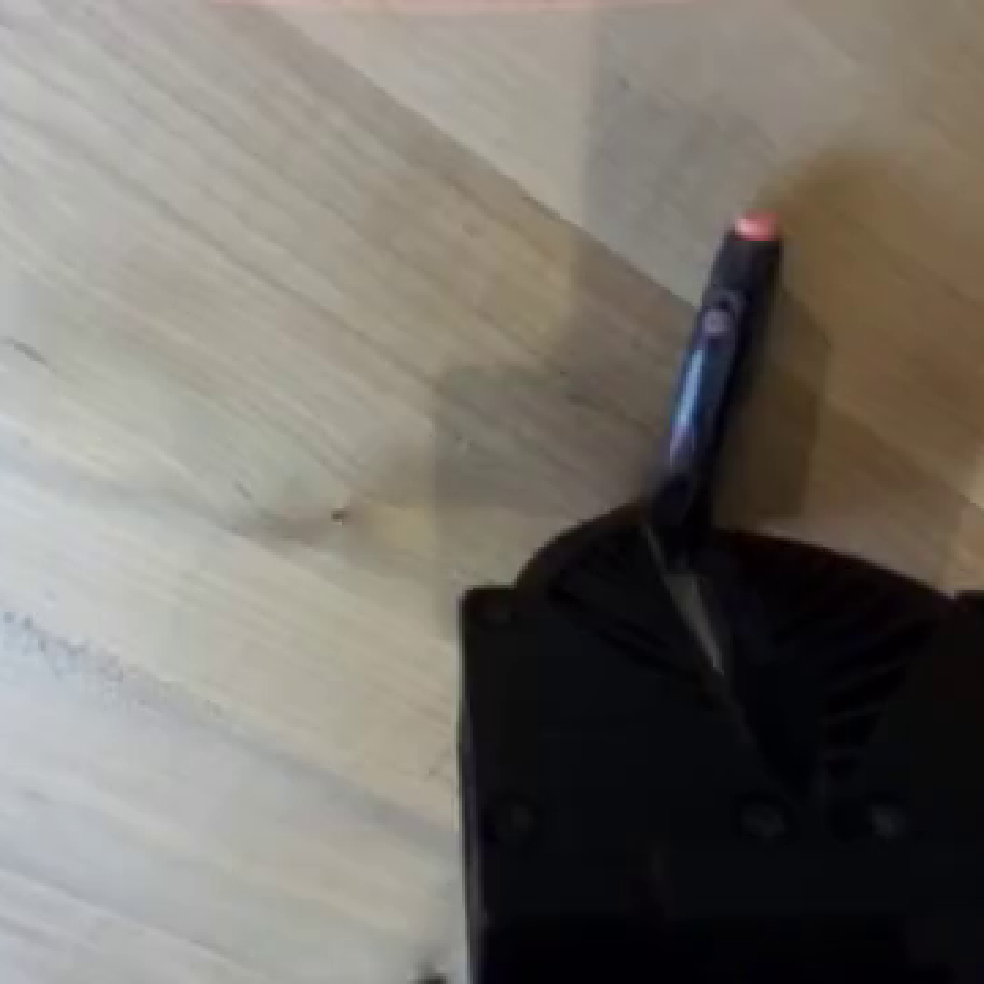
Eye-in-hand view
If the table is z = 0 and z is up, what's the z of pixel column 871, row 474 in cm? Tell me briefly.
Its height is 0.0 cm.
